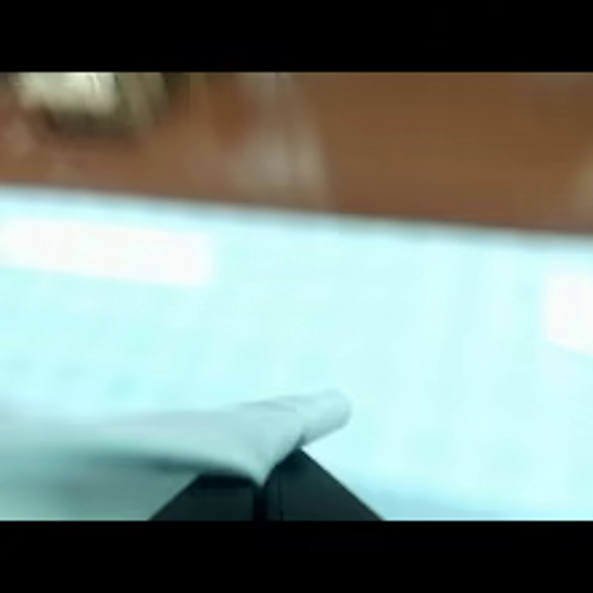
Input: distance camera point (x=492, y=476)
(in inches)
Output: about 24.6 inches
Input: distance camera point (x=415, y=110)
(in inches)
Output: about 35.6 inches
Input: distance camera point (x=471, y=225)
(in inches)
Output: about 31.2 inches
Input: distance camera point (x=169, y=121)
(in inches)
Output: about 37.6 inches
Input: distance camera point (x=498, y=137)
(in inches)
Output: about 33.9 inches
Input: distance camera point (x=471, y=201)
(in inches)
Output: about 31.9 inches
